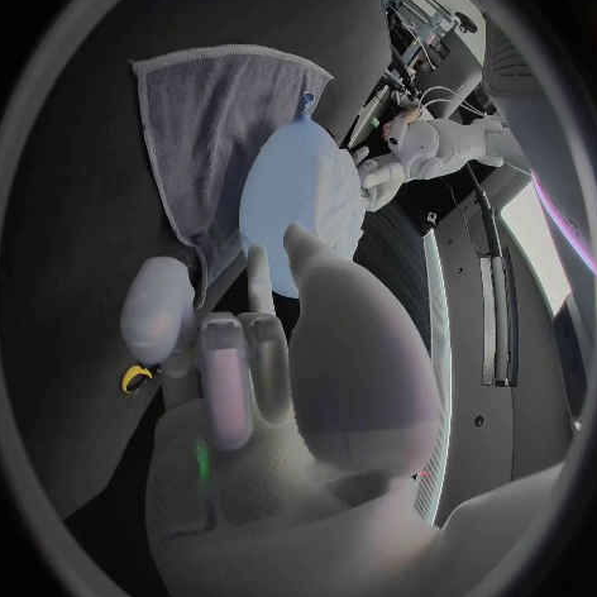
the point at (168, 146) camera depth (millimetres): 85
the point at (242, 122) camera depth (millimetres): 136
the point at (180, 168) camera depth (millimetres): 108
